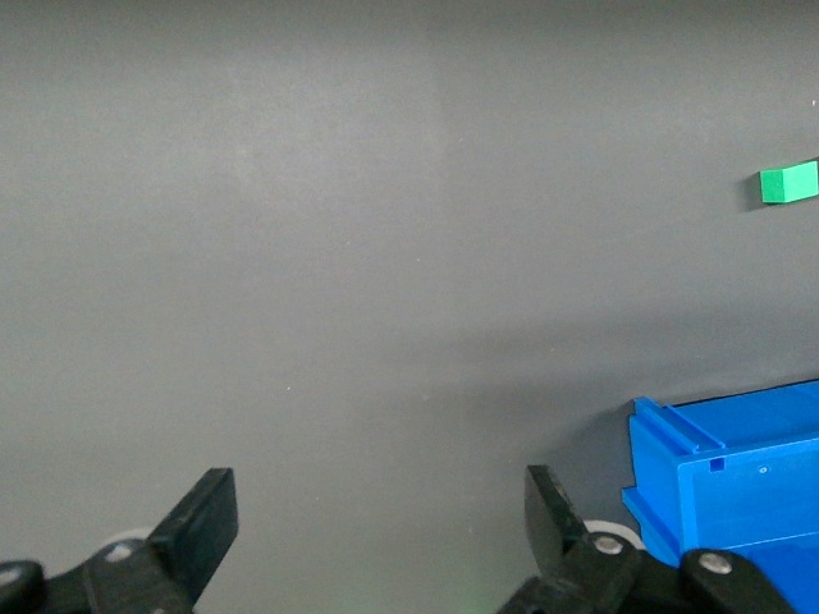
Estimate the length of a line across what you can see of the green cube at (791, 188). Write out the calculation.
Physical size ≈ 3.7 cm
Edge pixels: (787, 167), (794, 202)
Apparent size = sqrt((794 - 787)^2 + (202 - 167)^2) = 36 px
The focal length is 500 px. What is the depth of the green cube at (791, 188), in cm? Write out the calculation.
Distance = focal length * physical size / apparent size = 500 * 3.7 / 36 = 51.4 cm
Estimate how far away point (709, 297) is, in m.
0.56
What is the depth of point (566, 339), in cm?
57.1
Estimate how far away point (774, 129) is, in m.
0.53
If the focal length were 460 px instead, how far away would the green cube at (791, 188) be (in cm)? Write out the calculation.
Distance = focal length * physical size / apparent size = 460 * 3.7 / 36 = 47.3 cm
